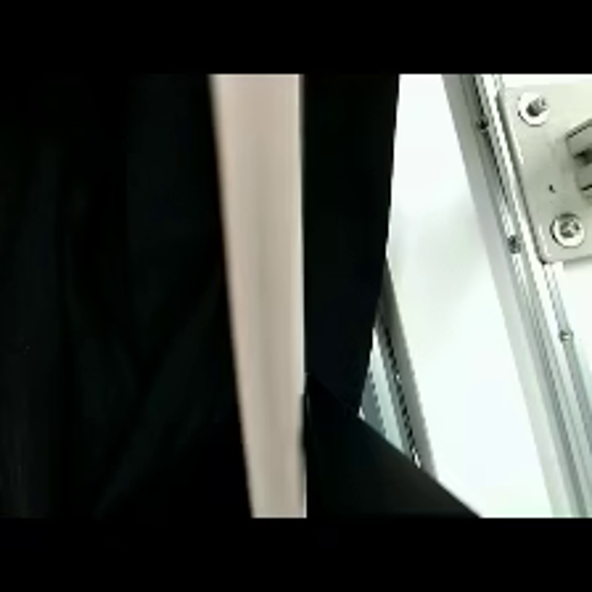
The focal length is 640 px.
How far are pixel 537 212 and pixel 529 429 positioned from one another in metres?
0.121

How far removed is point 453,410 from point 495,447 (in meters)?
0.031

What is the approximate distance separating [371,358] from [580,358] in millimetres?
120

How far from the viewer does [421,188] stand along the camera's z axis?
0.352m

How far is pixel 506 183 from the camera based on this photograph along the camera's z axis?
1.186ft

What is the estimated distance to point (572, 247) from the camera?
0.357 meters

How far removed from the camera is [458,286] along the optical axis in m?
0.350

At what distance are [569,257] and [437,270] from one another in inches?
3.03

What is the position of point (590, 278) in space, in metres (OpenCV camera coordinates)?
(0.182, -0.016, 0.367)

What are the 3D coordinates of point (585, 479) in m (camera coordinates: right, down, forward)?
(0.168, 0.095, 0.345)

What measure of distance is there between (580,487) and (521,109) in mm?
215

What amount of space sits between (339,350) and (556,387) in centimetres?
13.1

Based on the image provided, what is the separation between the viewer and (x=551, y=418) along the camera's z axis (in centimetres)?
35.0

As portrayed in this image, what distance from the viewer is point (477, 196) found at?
36.0cm

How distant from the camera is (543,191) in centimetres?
36.0

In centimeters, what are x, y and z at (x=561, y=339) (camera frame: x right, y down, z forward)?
(15.9, 1.9, 35.5)

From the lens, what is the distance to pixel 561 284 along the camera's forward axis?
1.177ft

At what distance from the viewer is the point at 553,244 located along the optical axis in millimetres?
355
